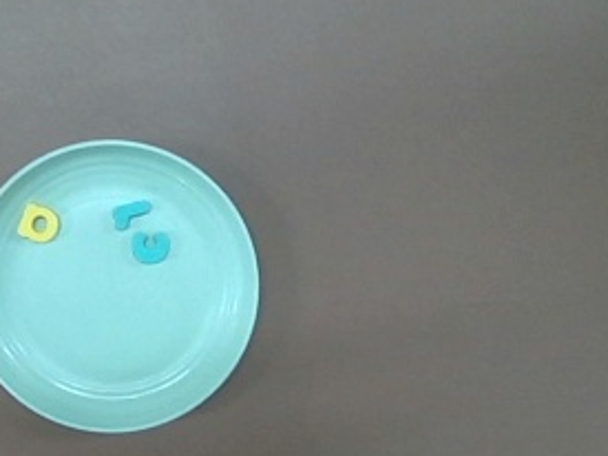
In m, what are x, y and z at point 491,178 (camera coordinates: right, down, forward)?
(0.129, -0.034, 0.632)

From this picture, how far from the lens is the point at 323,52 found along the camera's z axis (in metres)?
0.601

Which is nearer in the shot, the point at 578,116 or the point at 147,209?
the point at 147,209

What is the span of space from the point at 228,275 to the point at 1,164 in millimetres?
173

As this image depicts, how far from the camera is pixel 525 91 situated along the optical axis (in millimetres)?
632

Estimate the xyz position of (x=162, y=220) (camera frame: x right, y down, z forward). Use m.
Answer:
(-0.098, -0.005, 0.583)

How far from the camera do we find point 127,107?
1.894 feet

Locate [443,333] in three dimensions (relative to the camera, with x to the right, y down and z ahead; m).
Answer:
(0.097, 0.076, 0.635)

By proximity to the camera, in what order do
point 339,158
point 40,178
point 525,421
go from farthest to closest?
1. point 525,421
2. point 339,158
3. point 40,178

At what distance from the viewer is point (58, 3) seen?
563 millimetres

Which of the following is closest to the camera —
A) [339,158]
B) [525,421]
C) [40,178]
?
[40,178]

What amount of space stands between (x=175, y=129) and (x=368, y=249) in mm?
159

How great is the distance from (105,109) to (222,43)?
0.091m

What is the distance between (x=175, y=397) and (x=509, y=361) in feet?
0.802

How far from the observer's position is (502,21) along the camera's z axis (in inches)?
24.57

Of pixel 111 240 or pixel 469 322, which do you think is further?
pixel 469 322

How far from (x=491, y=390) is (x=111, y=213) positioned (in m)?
0.304

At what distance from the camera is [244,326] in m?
0.582

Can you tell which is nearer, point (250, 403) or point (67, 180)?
point (67, 180)

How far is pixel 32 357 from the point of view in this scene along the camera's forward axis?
56.7cm

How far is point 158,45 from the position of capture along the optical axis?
57.8cm

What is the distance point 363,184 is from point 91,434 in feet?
0.856

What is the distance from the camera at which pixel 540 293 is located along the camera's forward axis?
0.647 metres
